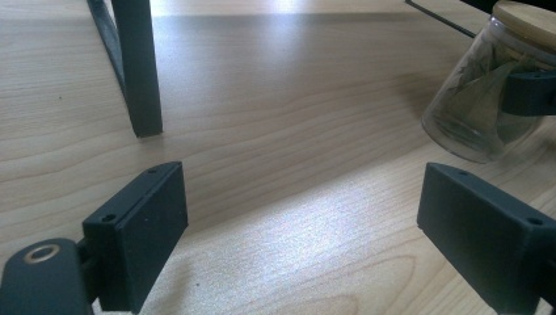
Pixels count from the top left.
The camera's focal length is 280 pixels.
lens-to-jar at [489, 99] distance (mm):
176
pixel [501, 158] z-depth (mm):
205
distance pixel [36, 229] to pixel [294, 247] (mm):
105
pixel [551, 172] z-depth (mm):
207
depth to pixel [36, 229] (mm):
111
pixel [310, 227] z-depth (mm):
136
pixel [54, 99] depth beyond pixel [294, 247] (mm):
34
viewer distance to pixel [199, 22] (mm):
265
